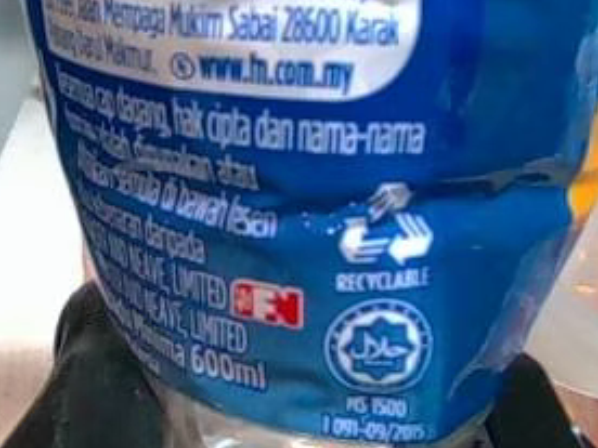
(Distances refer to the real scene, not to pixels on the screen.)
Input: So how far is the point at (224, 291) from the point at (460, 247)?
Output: 16 mm
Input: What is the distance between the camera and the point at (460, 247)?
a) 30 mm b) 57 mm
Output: b
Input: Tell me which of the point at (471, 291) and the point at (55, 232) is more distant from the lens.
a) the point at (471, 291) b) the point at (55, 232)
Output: b
